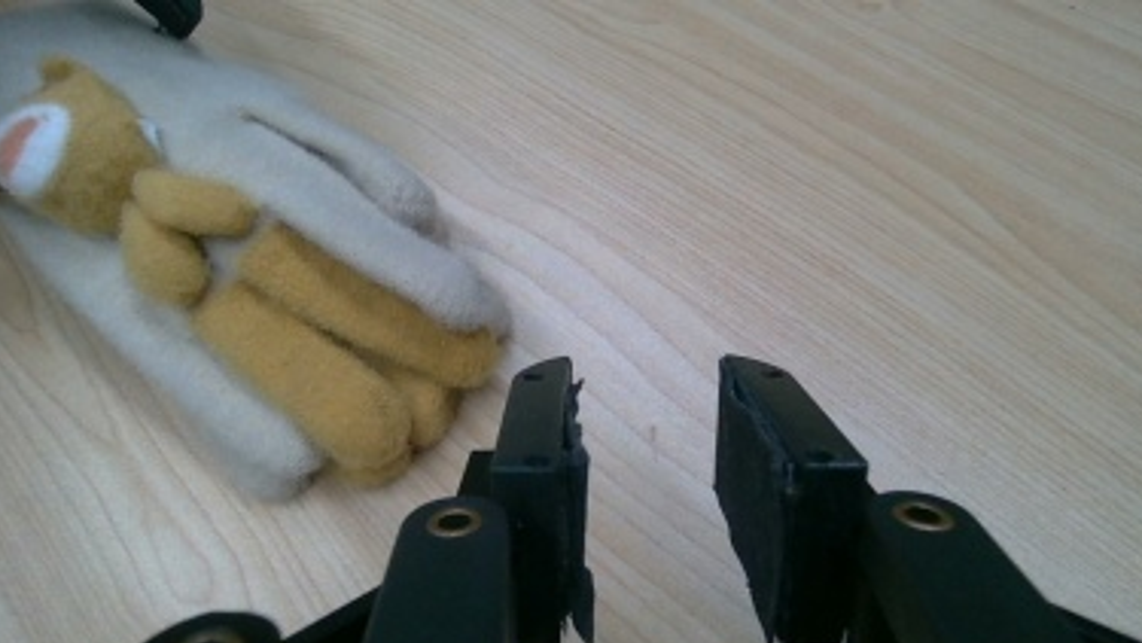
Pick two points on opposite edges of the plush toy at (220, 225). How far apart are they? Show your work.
Actual span ≈ 8.1 cm
Opposite edges: (107, 334), (327, 123)
Span in the image = sqrt((327 - 107)^2 + (334 - 123)^2) = 305 px
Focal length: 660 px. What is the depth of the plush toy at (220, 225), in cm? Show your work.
Depth = focal length * actual span / span in the image = 660 * 8.1 / 305 = 17.5 cm
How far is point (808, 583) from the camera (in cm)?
7.5
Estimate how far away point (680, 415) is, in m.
0.179
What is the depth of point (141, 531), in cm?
16.4
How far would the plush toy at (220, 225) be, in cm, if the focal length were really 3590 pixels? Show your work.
Depth = focal length * actual span / span in the image = 3590 * 8.1 / 305 = 95.3 cm
